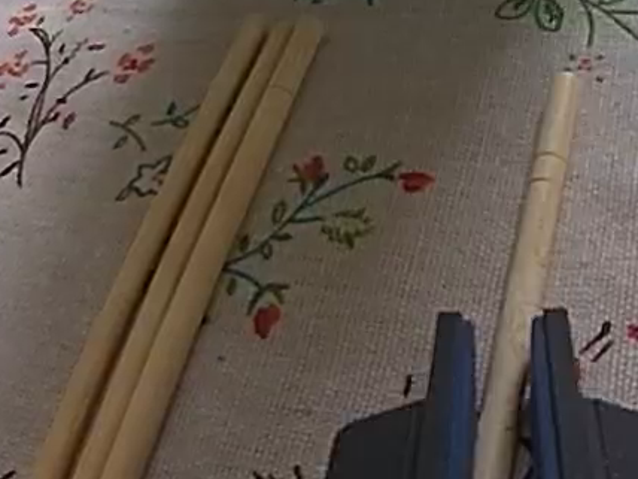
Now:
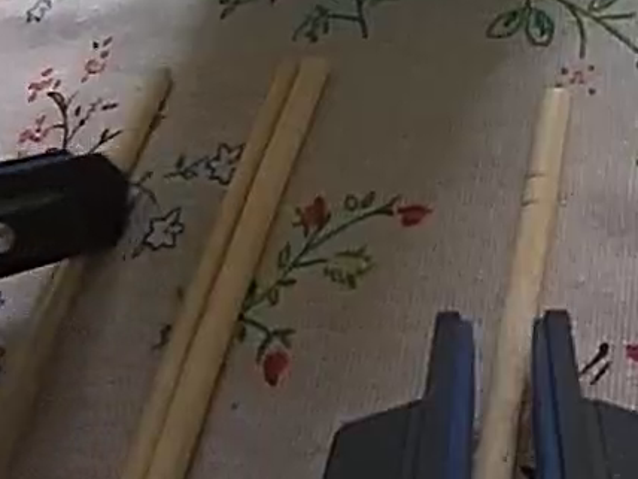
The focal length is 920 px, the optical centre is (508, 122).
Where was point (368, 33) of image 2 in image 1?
[374, 1]
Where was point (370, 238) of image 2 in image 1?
[369, 200]
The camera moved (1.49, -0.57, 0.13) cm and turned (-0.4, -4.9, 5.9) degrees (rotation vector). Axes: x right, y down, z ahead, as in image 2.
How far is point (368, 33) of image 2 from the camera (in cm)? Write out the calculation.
In image 1: (374, 1)
Lens distortion: small
Without the rotation = (374, 1) rotated by (0.4, 4.9, -5.9) degrees = (441, 6)
Disparity in x = 441 − 368 = 73 px
Pixels from centre = 441 − 508 = -67 px
Depth = (focal length × move right − pixels from centre × move ahead) / disparity = (920 × 1.49 − (-67) × 0.13) / 73 = (1370.8 − (-8.71)) / 73 = 1379.51 / 73 = 18.9 cm
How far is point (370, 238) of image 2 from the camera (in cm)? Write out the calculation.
In image 1: (369, 200)
Lens distortion: small
Without the rotation = (369, 200) rotated by (0.4, 4.9, -5.9) degrees = (457, 203)
Disparity in x = 457 − 370 = 87 px
Pixels from centre = 457 − 508 = -51 px
Depth = (focal length × move right − pixels from centre × move ahead) / disparity = (920 × 1.49 − (-51) × 0.13) / 87 = (1370.8 − (-6.63)) / 87 = 1377.43 / 87 = 15.8 cm
